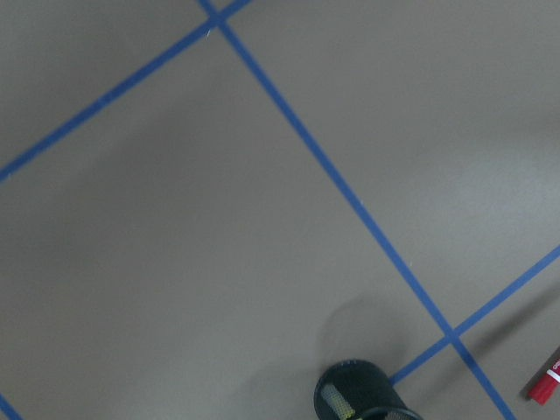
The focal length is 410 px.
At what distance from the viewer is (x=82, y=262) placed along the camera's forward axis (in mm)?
394

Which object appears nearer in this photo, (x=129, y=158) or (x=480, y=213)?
(x=129, y=158)

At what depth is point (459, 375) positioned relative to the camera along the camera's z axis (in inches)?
17.00

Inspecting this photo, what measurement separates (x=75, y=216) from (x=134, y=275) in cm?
7.9

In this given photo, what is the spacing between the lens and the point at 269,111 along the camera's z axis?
397 millimetres

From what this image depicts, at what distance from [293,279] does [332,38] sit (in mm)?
241

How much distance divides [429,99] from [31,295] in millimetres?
436

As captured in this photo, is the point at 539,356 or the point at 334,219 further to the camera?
the point at 539,356

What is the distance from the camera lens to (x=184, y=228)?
39.9 centimetres

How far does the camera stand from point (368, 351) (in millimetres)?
422

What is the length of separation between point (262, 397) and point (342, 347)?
9.7 cm

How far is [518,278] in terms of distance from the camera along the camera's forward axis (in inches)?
16.85

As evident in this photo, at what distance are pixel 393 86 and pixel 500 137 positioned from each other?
12.4cm

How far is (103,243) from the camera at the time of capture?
0.39m

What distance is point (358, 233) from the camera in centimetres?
41.2

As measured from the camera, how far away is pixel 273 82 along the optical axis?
395mm

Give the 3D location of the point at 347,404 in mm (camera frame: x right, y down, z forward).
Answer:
(60, 170, 356)

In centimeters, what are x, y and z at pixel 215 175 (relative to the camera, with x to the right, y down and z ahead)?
(-6.3, -3.5, 39.7)

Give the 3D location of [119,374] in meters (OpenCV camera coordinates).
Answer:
(-0.160, 0.162, 0.404)

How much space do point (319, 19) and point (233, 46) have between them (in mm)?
88

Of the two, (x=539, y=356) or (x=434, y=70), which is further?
(x=539, y=356)
